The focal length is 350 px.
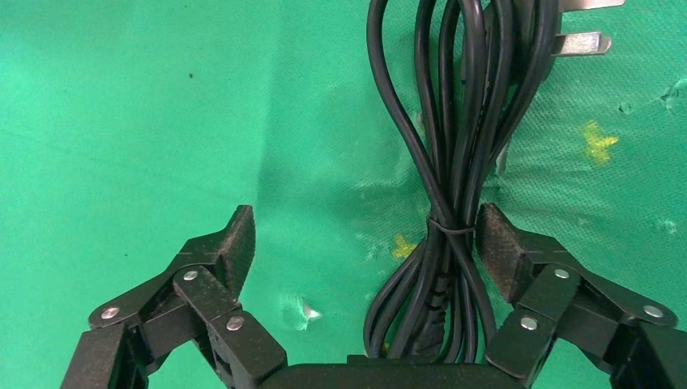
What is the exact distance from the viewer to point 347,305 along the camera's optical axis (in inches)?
7.85

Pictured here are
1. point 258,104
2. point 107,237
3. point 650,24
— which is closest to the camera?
point 650,24

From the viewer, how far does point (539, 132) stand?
0.152m

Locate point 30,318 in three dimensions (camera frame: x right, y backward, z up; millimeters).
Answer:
(-261, -291, -100)

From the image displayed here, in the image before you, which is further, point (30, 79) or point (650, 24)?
point (30, 79)

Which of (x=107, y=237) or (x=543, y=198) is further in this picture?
(x=107, y=237)

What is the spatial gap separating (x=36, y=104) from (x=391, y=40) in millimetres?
238

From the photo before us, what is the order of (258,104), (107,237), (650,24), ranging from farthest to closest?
(107,237) → (258,104) → (650,24)

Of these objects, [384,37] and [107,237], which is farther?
[107,237]

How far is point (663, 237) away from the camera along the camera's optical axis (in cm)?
14.6

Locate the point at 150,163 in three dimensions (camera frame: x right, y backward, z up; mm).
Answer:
(-120, -217, 22)

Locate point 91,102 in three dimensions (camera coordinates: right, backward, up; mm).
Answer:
(-158, -218, 60)

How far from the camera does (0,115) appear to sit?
0.247 metres

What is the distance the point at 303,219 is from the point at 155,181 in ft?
0.330

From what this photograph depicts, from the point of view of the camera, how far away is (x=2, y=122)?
0.249 metres

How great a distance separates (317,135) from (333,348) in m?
0.125

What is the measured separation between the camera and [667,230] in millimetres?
145

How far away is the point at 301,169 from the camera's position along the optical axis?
18.8 cm

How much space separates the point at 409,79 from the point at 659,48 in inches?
3.72

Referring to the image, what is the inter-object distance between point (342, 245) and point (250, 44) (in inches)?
4.54

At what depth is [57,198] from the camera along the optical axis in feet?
0.825

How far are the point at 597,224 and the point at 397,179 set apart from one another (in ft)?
0.293

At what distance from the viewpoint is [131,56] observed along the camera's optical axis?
0.201 m
